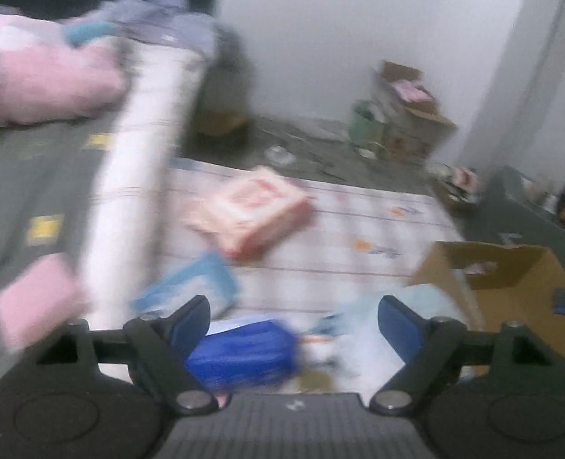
Operator: Find the real distance, not the image one, between pixel [192, 77] and the checked mattress at [336, 222]. I need it in cm. Just the number.
Robot: 72
Operator: How far away does the checked mattress at [336, 222] sit from the point where this was shot in cm? Just the number.
Robot: 61
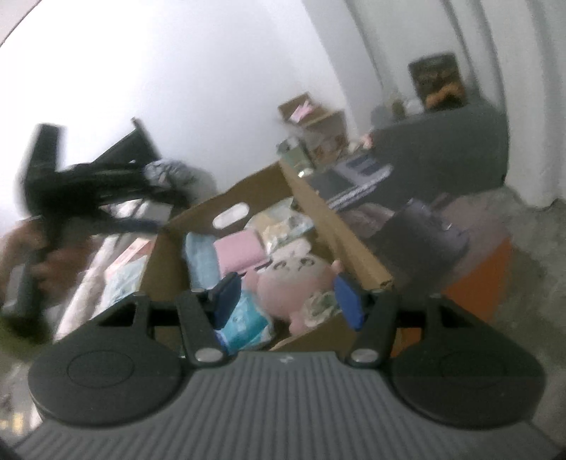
Operator: Find the real distance, not the image one, between pixel [238, 126] and the pink plush toy at [287, 280]. I need it in cm. Just the number.
Robot: 192
Operator: How far away does the pink plush toy at [287, 280] sit from the point where this was shot in cm? Just the number.
Robot: 29
